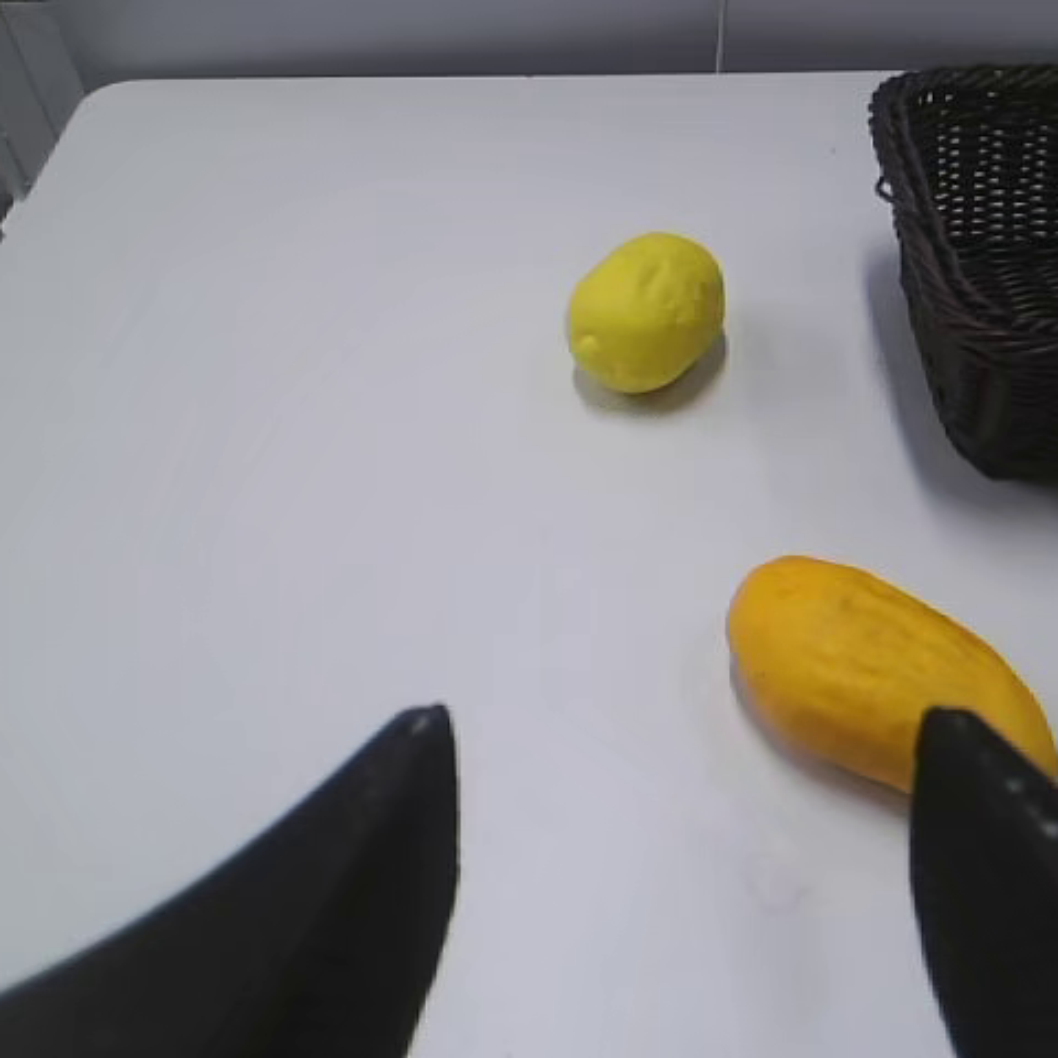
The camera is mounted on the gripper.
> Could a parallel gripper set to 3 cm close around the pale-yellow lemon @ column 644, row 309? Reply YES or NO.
NO.
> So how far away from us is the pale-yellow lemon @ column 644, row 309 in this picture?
44.0 cm.
